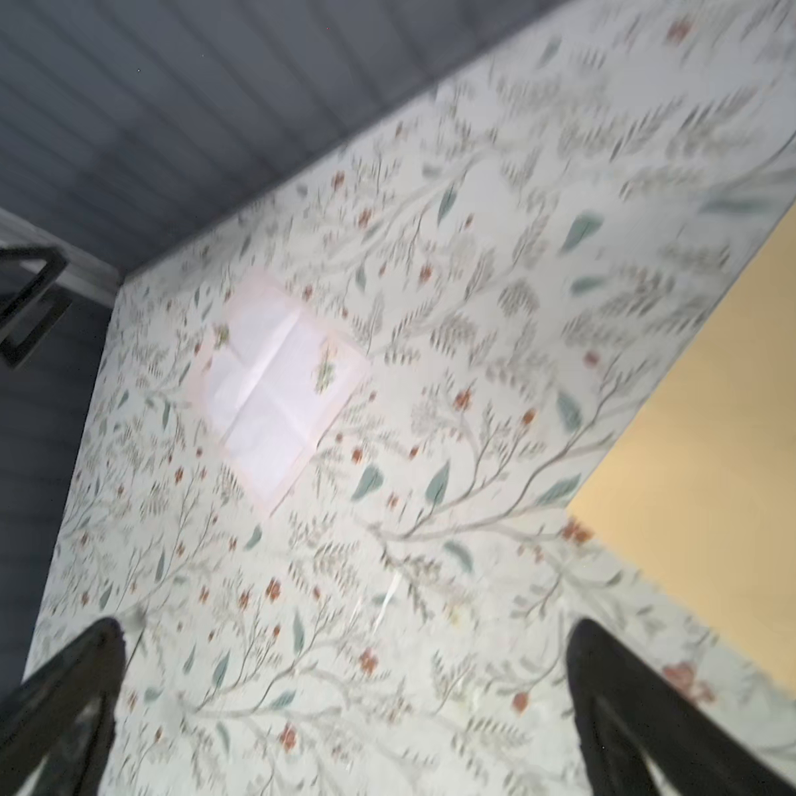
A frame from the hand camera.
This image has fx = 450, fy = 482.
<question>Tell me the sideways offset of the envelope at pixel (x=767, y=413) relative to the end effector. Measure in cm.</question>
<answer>That's 20.7 centimetres right.</answer>
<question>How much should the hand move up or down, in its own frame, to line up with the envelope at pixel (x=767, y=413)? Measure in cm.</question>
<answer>Move the gripper 2.1 centimetres down.</answer>
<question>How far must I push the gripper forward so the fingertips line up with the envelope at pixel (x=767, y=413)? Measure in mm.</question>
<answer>The envelope at pixel (x=767, y=413) is 125 millimetres ahead.</answer>
